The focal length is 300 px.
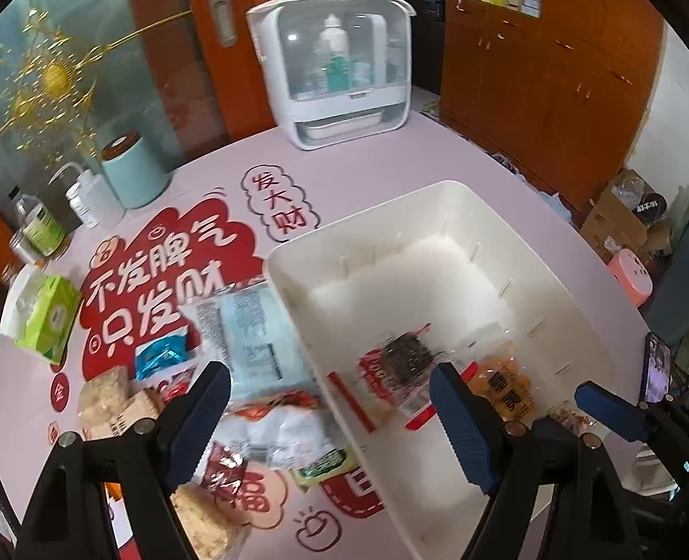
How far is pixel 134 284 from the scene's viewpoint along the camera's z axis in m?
0.369

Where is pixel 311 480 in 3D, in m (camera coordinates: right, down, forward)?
(-0.027, 0.175, 0.218)

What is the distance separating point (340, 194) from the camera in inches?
17.55

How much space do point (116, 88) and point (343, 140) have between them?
48.8 centimetres

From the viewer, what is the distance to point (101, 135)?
1.345ft

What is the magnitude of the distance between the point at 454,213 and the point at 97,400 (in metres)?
0.486

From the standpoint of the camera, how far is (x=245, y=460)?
239mm

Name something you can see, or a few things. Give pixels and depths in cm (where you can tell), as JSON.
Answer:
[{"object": "pale blue canister", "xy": [132, 172], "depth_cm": 41.5}, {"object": "white cabinet", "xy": [336, 63], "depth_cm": 42.1}, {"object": "green tissue pack", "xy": [50, 318]}, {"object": "pink table", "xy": [450, 153], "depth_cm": 50.8}, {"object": "squeeze bottle", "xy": [86, 199], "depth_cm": 38.5}]

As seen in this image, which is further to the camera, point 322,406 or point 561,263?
point 561,263

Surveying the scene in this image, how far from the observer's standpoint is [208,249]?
0.396m

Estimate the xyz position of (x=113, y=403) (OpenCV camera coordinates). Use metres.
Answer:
(-0.258, 0.138, 0.240)

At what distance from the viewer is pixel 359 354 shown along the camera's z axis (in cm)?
30.0

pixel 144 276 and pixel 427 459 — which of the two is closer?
pixel 427 459

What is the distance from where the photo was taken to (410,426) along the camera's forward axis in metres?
0.225

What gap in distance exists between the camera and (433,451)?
24.1cm

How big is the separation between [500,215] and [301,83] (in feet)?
1.259

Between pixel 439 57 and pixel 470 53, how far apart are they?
0.893 meters

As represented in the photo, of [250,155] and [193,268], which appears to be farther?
[250,155]
